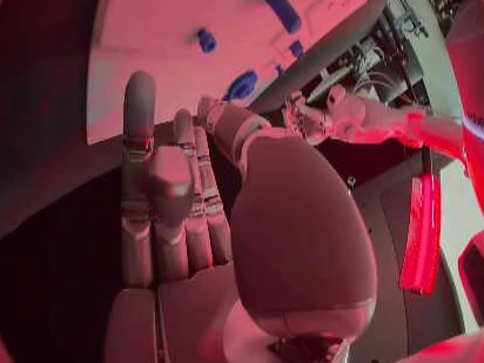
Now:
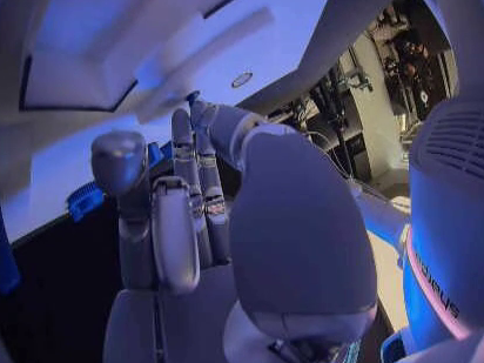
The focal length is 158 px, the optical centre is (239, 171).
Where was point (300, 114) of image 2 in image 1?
[360, 66]
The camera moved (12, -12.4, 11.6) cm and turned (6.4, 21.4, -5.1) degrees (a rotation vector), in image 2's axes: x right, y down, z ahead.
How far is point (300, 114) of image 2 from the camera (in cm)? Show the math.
In image 1: (360, 66)
Lens distortion: too large to triangulate
Depth ≈ 130.6 cm
